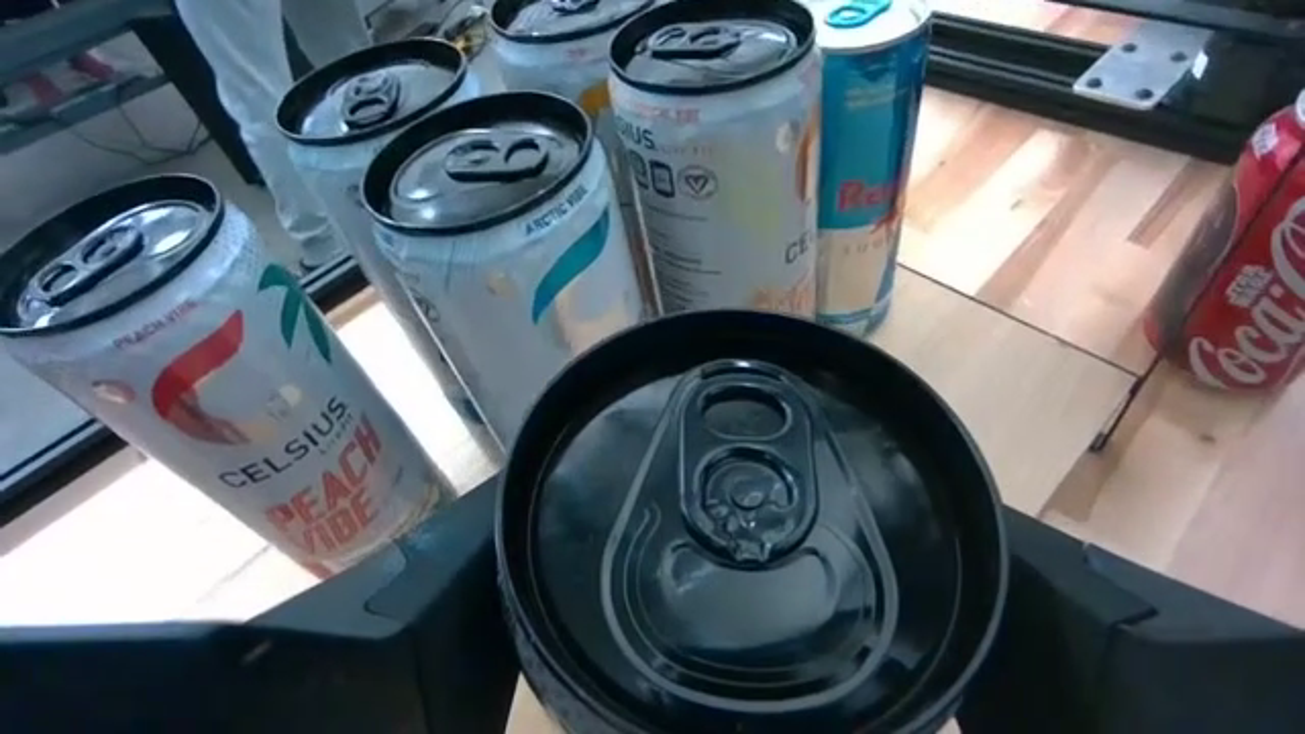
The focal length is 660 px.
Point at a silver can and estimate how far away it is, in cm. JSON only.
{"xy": [714, 82], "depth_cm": 16.0}
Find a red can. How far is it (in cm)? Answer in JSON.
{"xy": [1226, 312], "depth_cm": 27.4}
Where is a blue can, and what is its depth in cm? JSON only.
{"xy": [871, 204], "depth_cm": 24.3}
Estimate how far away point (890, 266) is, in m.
0.273
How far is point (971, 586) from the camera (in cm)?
7.3
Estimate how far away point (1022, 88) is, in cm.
45.5
